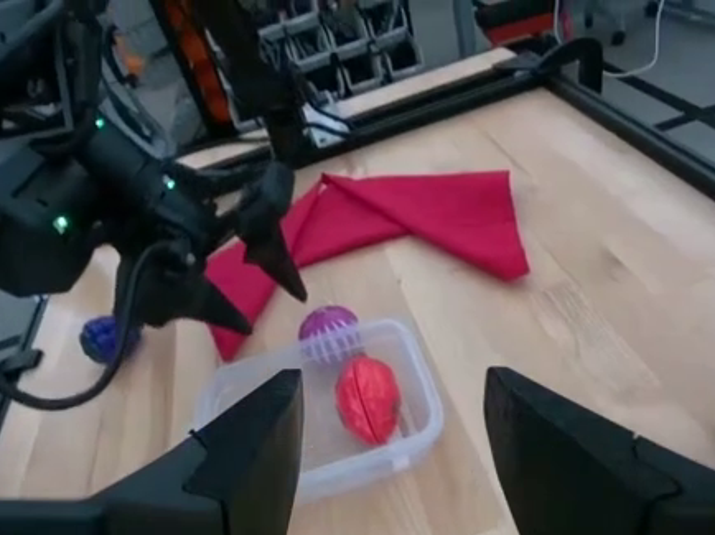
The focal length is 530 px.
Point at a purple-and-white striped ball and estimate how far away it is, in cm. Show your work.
Location: (330, 343)
Endpoints: (300, 339), (354, 330)
Span in pixels = √((354 - 300)² + (339 - 330)²) = 55 px
Real span ≈ 4.6 cm
Distance from the camera = focal length · real span / span in pixels = 530 · 4.6 / 55 = 44.3 cm
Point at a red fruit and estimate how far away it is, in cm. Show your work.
Location: (366, 386)
Endpoints: (336, 400), (399, 400)
Span in pixels = 399 - 336 = 63 px
Real span ≈ 4.6 cm
Distance from the camera = focal length · real span / span in pixels = 530 · 4.6 / 63 = 38.7 cm
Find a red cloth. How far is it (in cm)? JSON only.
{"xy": [447, 208], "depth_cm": 57.4}
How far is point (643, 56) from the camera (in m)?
2.73
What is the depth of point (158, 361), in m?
0.53
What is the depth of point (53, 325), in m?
0.63
